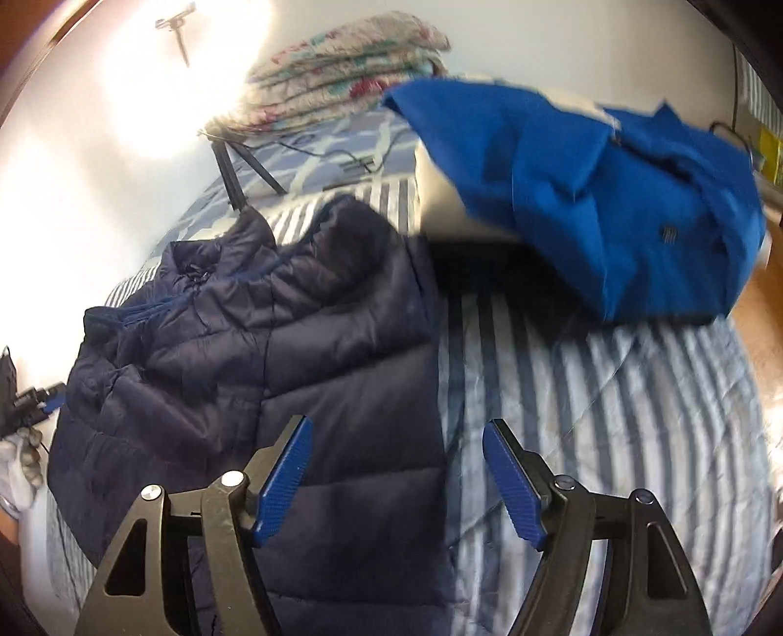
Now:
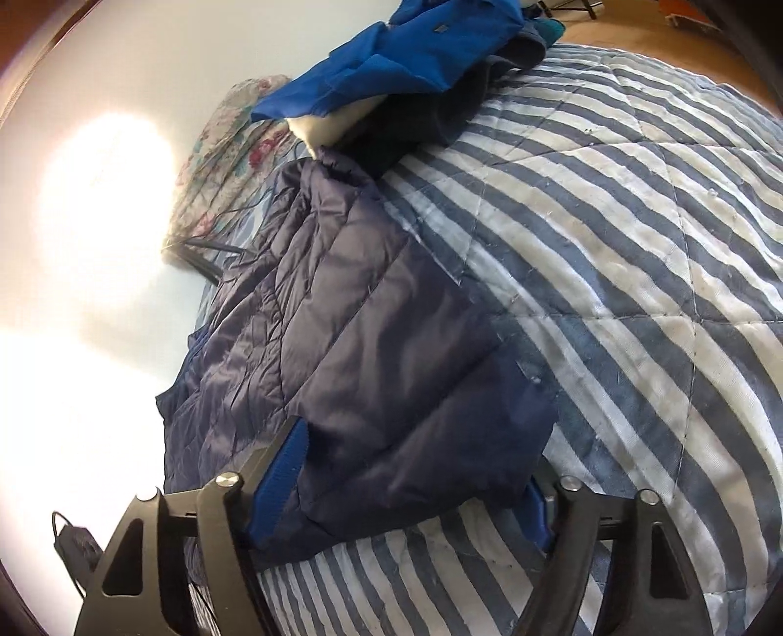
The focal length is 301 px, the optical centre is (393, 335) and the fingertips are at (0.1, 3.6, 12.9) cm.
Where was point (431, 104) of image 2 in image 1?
[577, 308]
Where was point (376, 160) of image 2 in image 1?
[470, 268]
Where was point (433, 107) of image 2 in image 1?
[575, 310]
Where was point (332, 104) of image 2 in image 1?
[488, 210]
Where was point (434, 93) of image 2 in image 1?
[595, 312]
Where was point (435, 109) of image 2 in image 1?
[575, 313]
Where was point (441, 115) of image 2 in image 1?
[573, 320]
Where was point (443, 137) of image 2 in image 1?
[555, 340]
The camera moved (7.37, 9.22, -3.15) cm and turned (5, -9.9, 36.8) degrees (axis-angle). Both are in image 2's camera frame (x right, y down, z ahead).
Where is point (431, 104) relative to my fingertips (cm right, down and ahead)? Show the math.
Match in image 1: (577, 308)
Lens distortion: significant, but it mostly cancels in the depth
Corrected for the turn = (577, 308) rotated by (-5, 9.9, -36.8) degrees = (596, 199)
Parallax in x = 596 - 431 = 165 px
Pixels from centre = 596 - 393 = 203 px
Depth = (focal length × move right - pixels from centre × move ahead) / parallax = (301 × 7.37 - 203 × (-3.15)) / 165 = (2218.37 - (-639.45)) / 165 = 2857.82 / 165 = 17.3 cm
Right of the camera ≈ 2.8 cm
Down from the camera ≈ -17.1 cm
Offset = (right, down, depth) - fingertips = (2.8, -17.1, 17.3) - (0.1, 3.6, 12.9) = (2.7, -20.7, 4.4) cm
Between the fingers? no
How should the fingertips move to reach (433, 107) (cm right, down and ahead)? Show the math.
Match in image 1: (575, 310)
Lens distortion: significant, but it mostly cancels in the depth
Corrected for the turn = (575, 310) rotated by (-5, 9.9, -36.8) degrees = (596, 202)
Parallax in x = 596 - 433 = 163 px
Pixels from centre = 596 - 393 = 203 px
Depth = (focal length × move right - pixels from centre × move ahead) / parallax = (301 × 7.37 - 203 × (-3.15)) / 163 = (2218.37 - (-639.45)) / 163 = 2857.82 / 163 = 17.5 cm
Right of the camera ≈ 3.0 cm
Down from the camera ≈ -17.0 cm
Offset = (right, down, depth) - fingertips = (3.0, -17.0, 17.5) - (0.1, 3.6, 12.9) = (2.9, -20.6, 4.6) cm
Between the fingers? no
